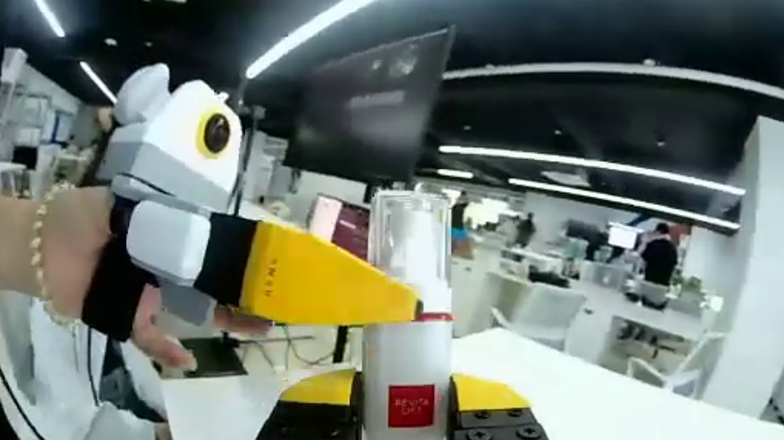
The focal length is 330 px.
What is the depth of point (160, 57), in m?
3.230
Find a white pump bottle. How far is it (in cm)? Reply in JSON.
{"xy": [407, 417], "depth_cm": 9.4}
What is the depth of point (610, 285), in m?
3.133
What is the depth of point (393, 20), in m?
2.635
